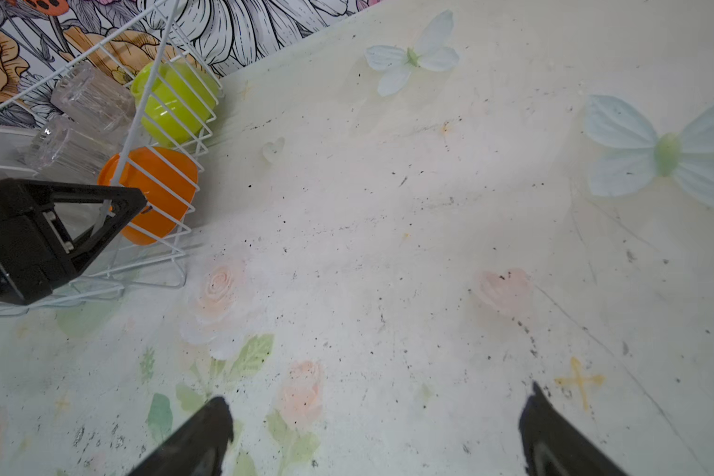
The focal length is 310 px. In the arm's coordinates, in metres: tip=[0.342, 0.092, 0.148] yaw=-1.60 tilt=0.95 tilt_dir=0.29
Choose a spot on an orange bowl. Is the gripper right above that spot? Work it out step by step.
Orange bowl: at (150, 221)
Spot straight below the gripper: (455, 397)
Gap right in the picture ~ -0.295 m
Gap up in the picture ~ 0.158 m
Picture right, in the arm's axes = (cos(yaw), sin(yaw)) = (cos(-1.60), sin(-1.60)) = (-0.029, -1.000)
Picture up, in the arm's axes = (-sin(yaw), cos(yaw)) = (1.000, -0.029)
Move = gap right * picture right + gap up * picture up = -0.295 * (-0.029, -1.000) + 0.158 * (1.000, -0.029) = (0.167, 0.290) m
New position = tip + move = (0.342, 0.092) + (0.167, 0.290) = (0.509, 0.382) m
Length of the move = sqrt(0.167**2 + 0.290**2) = 0.335 m
Lined up (within 0.02 m)? 0.335 >= 0.02, so no
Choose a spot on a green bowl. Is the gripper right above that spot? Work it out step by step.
Green bowl: at (175, 94)
Spot straight below the gripper: (455, 397)
Gap right in the picture ~ -0.294 m
Gap up in the picture ~ 0.315 m
Picture right, in the arm's axes = (cos(yaw), sin(yaw)) = (cos(-1.60), sin(-1.60)) = (-0.029, -1.000)
Picture up, in the arm's axes = (-sin(yaw), cos(yaw)) = (1.000, -0.029)
Move = gap right * picture right + gap up * picture up = -0.294 * (-0.029, -1.000) + 0.315 * (1.000, -0.029) = (0.324, 0.285) m
New position = tip + move = (0.342, 0.092) + (0.324, 0.285) = (0.666, 0.377) m
Length of the move = sqrt(0.324**2 + 0.285**2) = 0.432 m
Lined up (within 0.02 m)? 0.432 >= 0.02, so no
